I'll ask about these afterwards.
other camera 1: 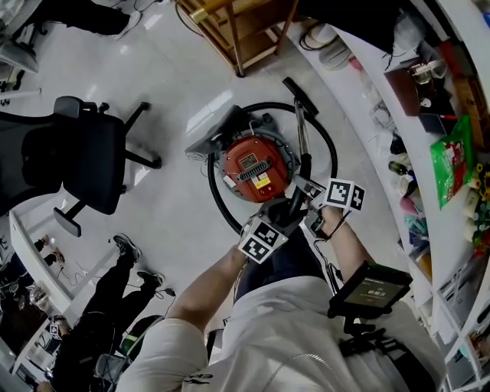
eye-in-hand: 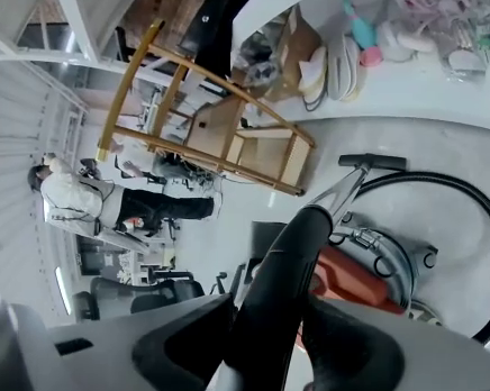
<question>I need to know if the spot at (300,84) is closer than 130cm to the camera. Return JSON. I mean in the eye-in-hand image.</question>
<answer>{"value": true}</answer>
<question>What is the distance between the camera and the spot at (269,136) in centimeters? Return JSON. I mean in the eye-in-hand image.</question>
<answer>{"value_cm": 99.2}</answer>
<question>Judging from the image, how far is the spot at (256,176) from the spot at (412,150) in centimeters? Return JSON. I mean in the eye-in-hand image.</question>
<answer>{"value_cm": 57.2}</answer>
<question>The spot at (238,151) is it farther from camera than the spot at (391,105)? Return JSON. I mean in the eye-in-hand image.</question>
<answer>{"value": true}</answer>
